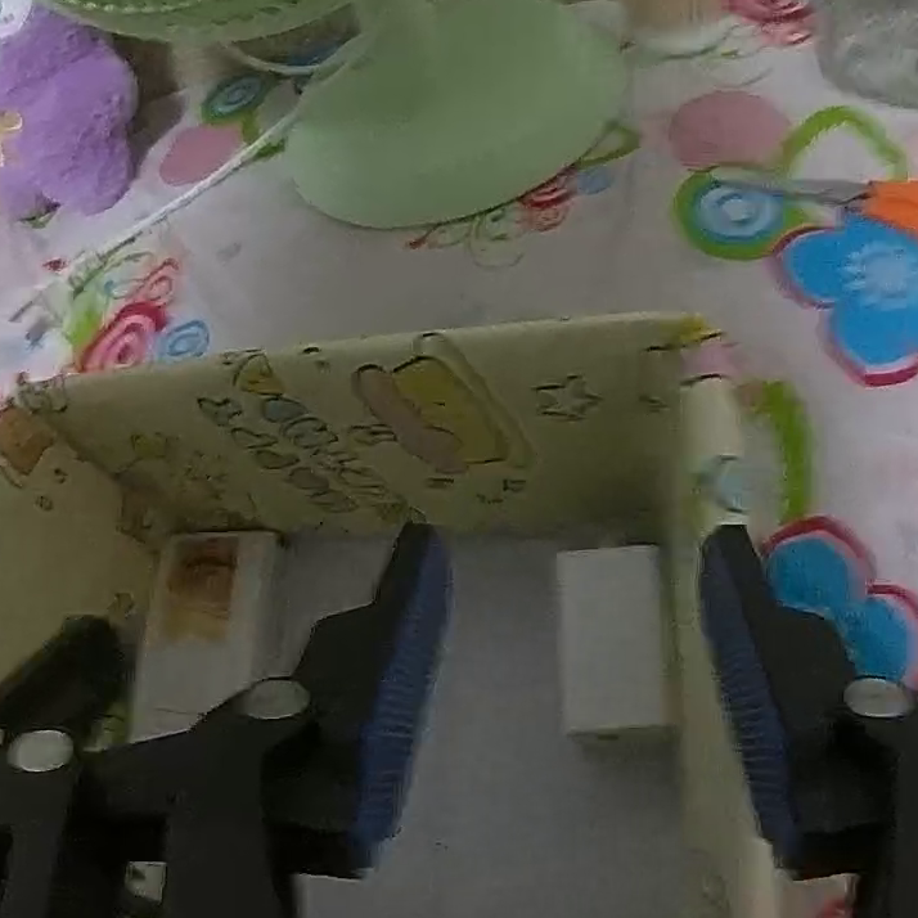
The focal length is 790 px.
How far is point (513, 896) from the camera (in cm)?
17.3
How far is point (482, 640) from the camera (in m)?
0.22
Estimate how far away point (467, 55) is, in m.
0.36
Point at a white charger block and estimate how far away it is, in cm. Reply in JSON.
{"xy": [610, 590], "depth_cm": 18.4}
